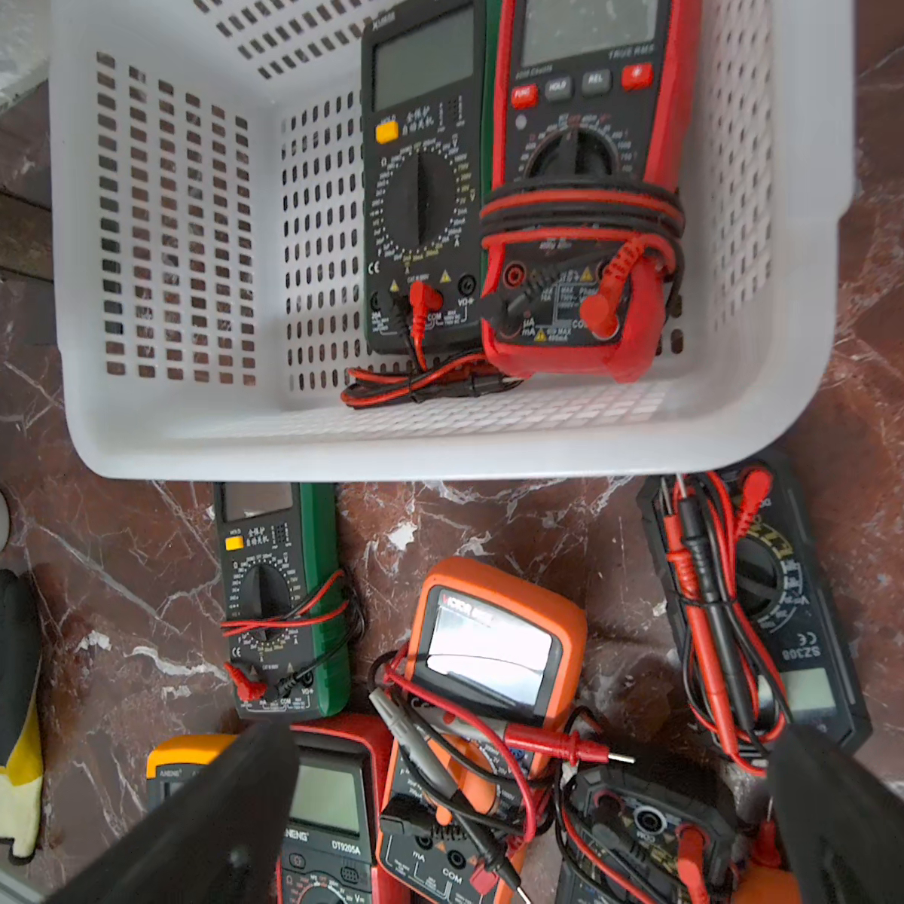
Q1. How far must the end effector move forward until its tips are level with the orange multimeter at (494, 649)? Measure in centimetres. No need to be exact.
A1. About 11 centimetres.

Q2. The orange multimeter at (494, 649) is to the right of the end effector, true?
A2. no

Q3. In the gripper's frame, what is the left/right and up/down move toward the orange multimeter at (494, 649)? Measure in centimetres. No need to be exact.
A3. 2 centimetres to the left, 9 centimetres down.

